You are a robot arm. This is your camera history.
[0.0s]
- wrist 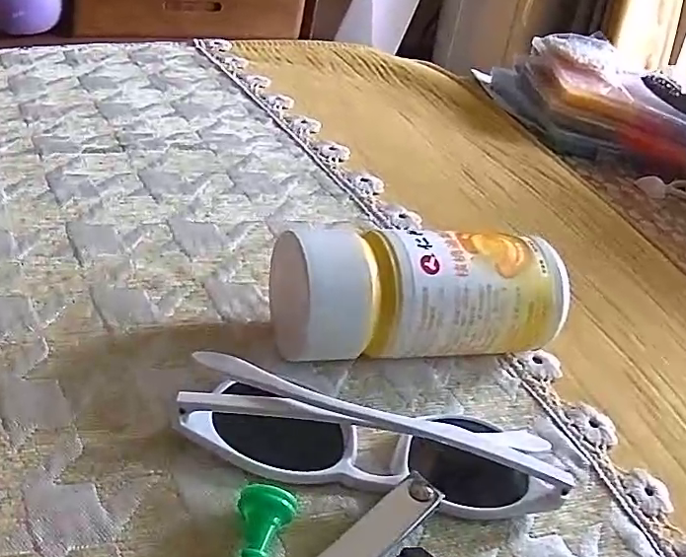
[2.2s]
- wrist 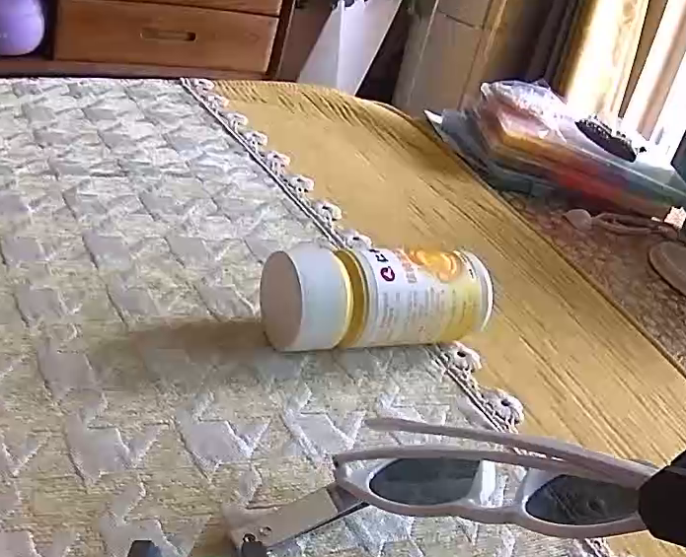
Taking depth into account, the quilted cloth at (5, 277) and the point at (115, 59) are 136 cm apart.
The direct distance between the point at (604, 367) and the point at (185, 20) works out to 140 cm.
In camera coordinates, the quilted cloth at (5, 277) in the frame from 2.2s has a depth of 32 cm.
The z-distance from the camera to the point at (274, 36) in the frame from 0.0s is 159 cm.
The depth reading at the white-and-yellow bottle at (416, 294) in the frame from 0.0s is 24 cm.
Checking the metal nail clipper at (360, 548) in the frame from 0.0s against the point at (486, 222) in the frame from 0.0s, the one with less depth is the metal nail clipper at (360, 548) in the frame from 0.0s.
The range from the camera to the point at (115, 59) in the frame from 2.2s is 154 cm.
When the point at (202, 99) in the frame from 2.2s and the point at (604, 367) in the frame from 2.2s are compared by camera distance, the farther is the point at (202, 99) in the frame from 2.2s.
